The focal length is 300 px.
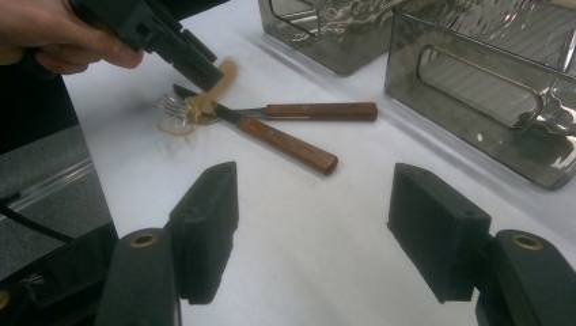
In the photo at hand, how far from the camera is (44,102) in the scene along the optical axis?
1.075 m

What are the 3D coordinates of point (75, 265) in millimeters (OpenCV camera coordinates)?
(-207, 100, 286)

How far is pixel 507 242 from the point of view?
6.4 cm

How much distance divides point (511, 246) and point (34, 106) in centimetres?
142.4

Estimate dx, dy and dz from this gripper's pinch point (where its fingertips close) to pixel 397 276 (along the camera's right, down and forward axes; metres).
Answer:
(0.055, 0.059, 0.058)

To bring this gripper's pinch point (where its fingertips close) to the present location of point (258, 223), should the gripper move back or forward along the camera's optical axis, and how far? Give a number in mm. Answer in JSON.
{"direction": "forward", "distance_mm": 92}

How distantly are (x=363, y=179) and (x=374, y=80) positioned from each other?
121mm

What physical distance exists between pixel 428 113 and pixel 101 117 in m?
0.315

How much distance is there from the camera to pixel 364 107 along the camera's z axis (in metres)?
0.250

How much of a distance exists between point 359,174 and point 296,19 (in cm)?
18.4

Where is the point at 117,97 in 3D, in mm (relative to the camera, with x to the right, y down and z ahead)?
(-188, -73, 324)

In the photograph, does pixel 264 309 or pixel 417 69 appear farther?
pixel 417 69

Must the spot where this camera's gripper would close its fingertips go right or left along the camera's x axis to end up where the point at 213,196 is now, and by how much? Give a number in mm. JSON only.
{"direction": "left", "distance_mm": 28}

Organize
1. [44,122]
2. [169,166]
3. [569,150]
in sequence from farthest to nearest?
[44,122], [169,166], [569,150]

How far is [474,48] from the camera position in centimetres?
17.9

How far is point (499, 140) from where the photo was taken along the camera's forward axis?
19.8cm

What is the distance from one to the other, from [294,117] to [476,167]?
14.6 centimetres

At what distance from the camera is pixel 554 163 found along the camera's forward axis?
176 mm

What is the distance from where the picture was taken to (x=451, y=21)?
0.272 m

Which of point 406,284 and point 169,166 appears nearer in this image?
point 406,284

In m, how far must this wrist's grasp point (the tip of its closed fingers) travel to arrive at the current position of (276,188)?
0.111

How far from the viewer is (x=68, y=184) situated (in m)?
1.115

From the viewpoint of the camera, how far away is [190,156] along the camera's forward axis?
0.254m

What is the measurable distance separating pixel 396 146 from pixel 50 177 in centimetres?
136.6

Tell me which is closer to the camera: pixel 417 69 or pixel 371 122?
pixel 417 69

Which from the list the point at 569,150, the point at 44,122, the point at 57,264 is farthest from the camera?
the point at 44,122

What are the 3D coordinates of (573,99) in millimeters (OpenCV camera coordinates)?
(147, -33, 151)
